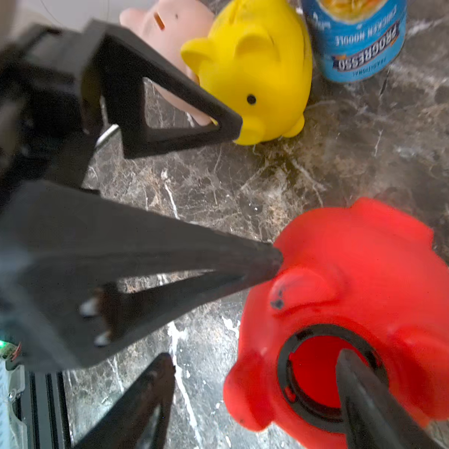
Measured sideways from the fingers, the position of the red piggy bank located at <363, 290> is 4.2 cm right.
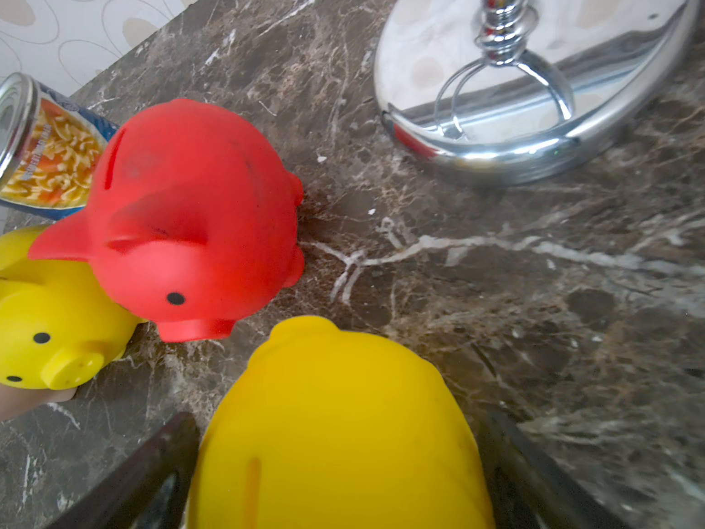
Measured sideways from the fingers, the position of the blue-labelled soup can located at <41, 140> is 19.0 cm left.
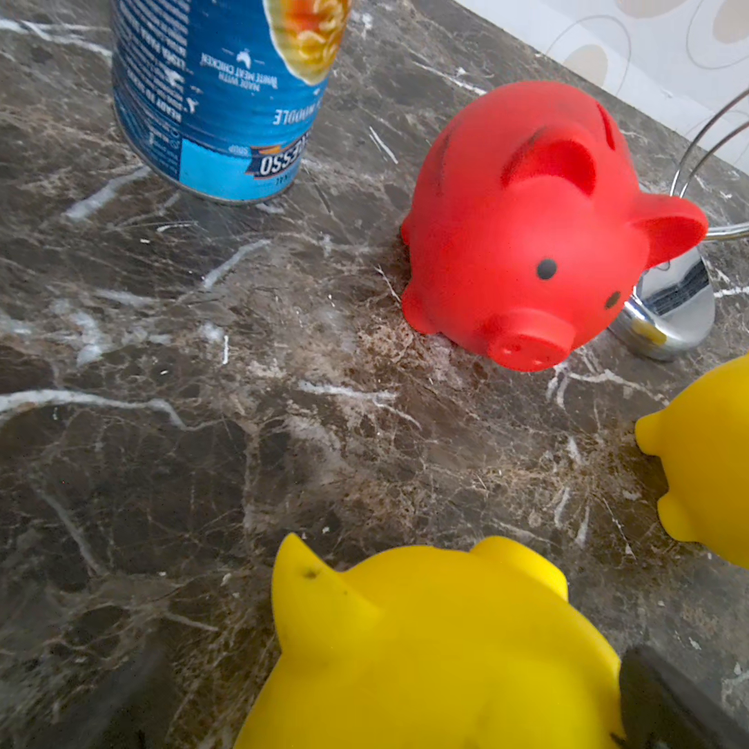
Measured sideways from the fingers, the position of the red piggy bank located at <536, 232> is 5.3 cm right.
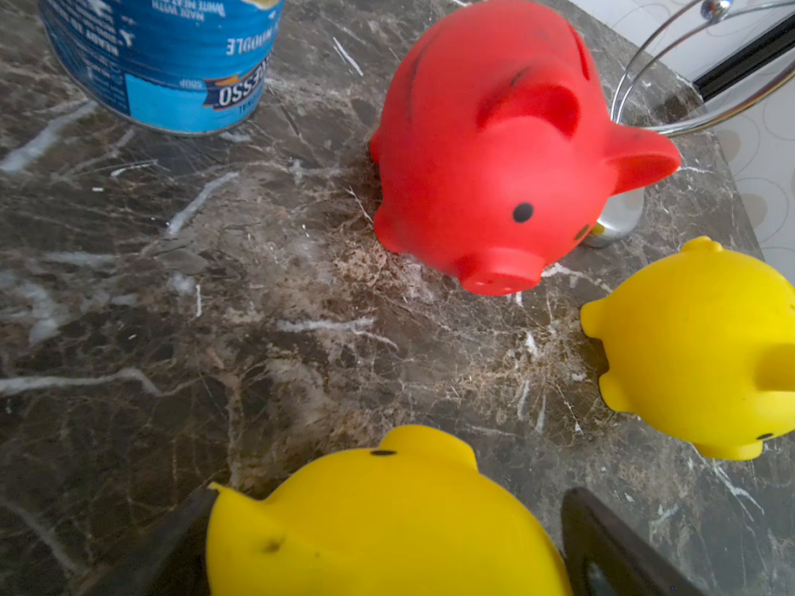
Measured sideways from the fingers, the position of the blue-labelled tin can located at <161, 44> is 7.5 cm left.
